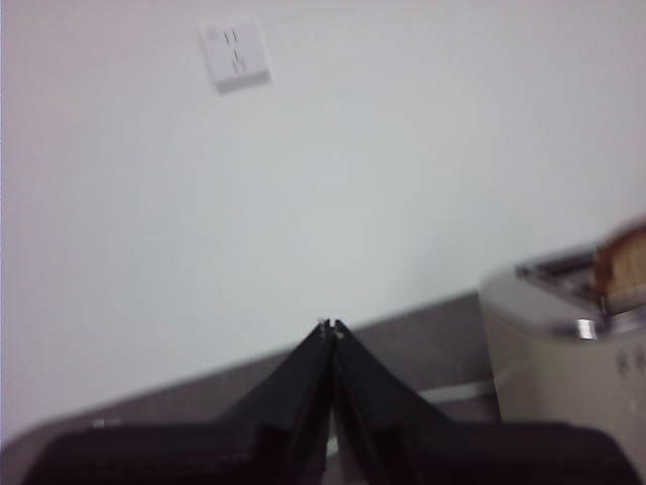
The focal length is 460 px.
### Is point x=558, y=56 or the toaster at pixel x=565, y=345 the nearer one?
The toaster at pixel x=565, y=345

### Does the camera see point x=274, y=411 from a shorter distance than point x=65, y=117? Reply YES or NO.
YES

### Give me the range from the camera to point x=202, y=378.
Around 78.7 cm

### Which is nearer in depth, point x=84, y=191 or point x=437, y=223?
Point x=84, y=191

